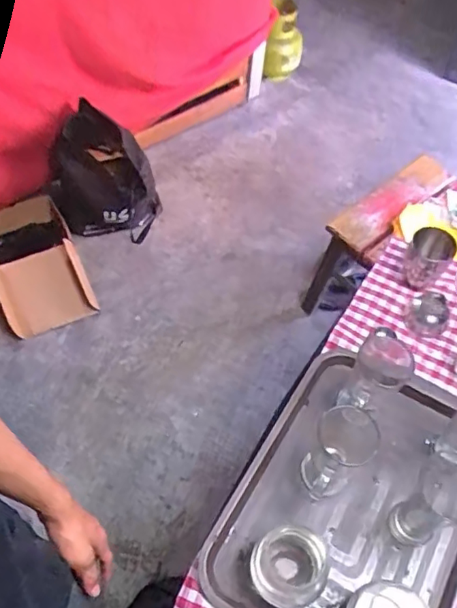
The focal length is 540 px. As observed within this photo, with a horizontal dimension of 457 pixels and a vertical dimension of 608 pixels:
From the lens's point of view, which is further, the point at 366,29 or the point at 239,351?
the point at 366,29

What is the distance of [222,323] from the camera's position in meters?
1.68

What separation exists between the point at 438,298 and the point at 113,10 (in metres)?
1.22

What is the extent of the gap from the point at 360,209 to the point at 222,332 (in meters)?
0.56

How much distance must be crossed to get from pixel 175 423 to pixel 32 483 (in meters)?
0.93

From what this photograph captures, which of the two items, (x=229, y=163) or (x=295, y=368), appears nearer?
(x=295, y=368)

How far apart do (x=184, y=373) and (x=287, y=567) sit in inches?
36.76

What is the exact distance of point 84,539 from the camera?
61.3 cm

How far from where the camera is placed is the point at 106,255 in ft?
5.87

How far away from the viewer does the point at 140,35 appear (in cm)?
153.7

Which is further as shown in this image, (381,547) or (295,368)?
(295,368)

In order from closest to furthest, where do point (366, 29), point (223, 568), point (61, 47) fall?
point (223, 568) → point (61, 47) → point (366, 29)

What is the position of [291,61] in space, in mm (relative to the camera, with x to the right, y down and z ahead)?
(262, -1002, 2246)

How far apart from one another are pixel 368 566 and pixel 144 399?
0.94 metres

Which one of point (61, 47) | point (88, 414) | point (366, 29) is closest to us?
point (88, 414)

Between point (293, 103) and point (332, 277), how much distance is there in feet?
3.22

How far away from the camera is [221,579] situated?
0.66 metres

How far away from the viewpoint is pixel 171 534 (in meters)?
1.30

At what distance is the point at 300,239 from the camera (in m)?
1.82

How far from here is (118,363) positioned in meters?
1.58

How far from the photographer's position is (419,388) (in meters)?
0.80

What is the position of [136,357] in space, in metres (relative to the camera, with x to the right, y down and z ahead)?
(-0.272, 0.159, 1.597)

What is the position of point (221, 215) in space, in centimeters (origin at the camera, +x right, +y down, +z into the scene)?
(-2.4, -30.7, 188.9)
